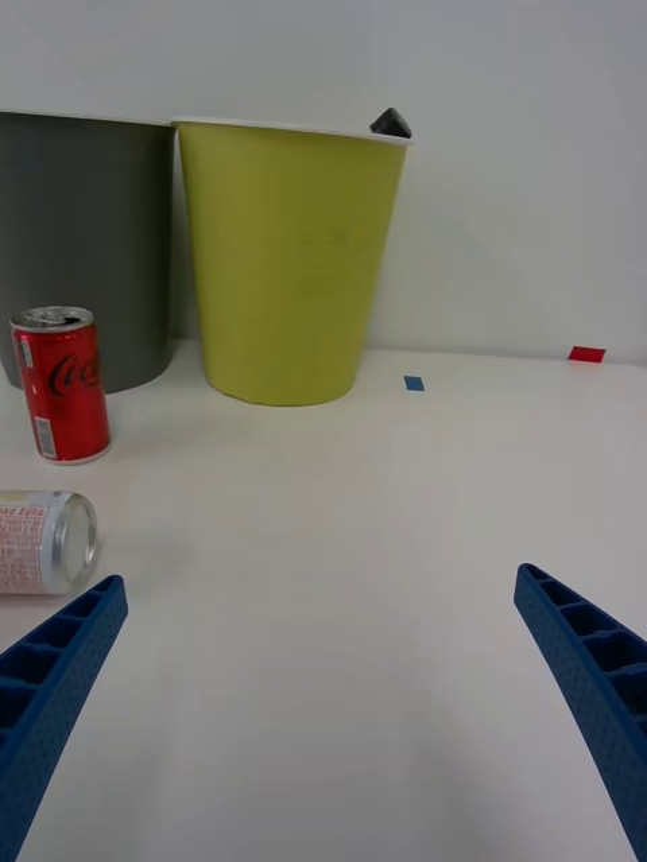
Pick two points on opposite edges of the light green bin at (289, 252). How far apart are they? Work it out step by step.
Actual span ≈ 22.9 cm
Edges: (266, 402), (292, 129)
Span in the image = √((292 − 266)² + (402 − 129)²) = 274 px
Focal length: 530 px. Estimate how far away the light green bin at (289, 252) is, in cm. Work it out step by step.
Distance from the camera = focal length × actual span ÷ span in the image = 530 × 22.9 ÷ 274 = 44.3 cm
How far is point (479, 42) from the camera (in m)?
0.511
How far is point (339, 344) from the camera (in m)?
0.493
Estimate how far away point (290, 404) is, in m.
0.505
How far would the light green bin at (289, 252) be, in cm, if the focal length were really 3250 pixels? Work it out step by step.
Distance from the camera = focal length × actual span ÷ span in the image = 3250 × 22.9 ÷ 274 = 271.6 cm
